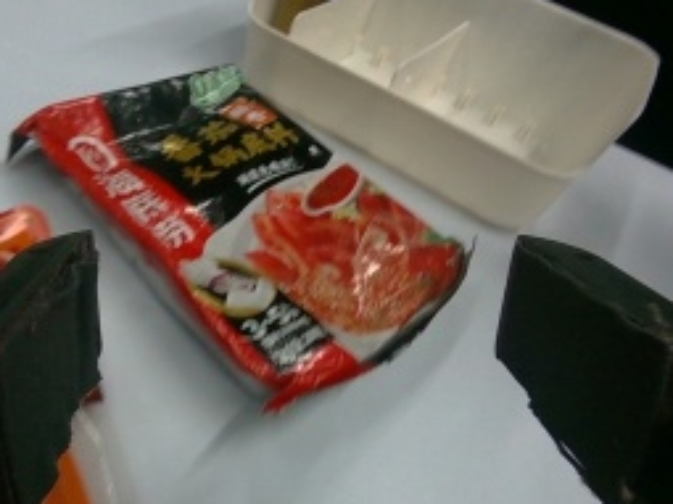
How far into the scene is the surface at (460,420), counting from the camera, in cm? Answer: Approximately 25.4 centimetres.
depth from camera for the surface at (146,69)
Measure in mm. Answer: Approximately 369 millimetres.
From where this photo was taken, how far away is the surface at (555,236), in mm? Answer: Approximately 381 millimetres.
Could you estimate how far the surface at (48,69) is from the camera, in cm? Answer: Approximately 33.4 centimetres.
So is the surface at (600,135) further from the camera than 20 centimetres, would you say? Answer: Yes.
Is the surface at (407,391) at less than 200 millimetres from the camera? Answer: No.
